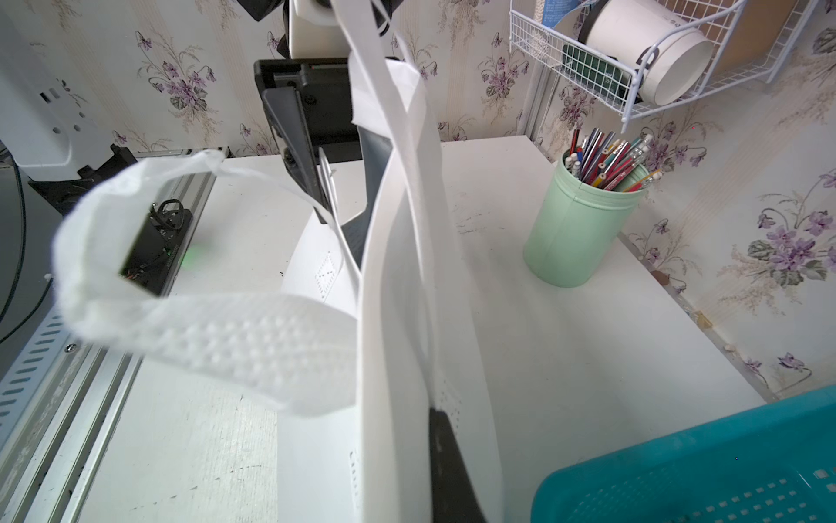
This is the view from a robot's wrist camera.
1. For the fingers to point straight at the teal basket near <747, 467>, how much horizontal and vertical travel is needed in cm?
right: 29.9 centimetres, then down: 19.2 centimetres
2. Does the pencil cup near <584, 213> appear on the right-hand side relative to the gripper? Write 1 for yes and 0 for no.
1
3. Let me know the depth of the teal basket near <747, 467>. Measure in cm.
26.9 centimetres
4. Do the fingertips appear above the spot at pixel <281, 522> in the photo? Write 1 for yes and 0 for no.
1
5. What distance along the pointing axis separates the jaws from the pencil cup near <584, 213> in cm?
27.3 centimetres
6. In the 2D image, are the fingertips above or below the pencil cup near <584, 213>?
below
